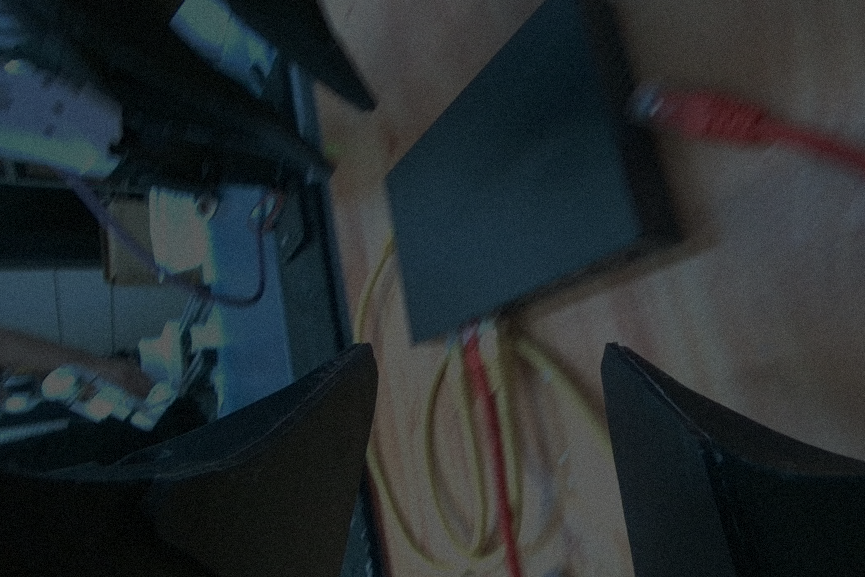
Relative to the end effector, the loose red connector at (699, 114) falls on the right.
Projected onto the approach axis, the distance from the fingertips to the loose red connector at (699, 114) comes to 2.9 in.
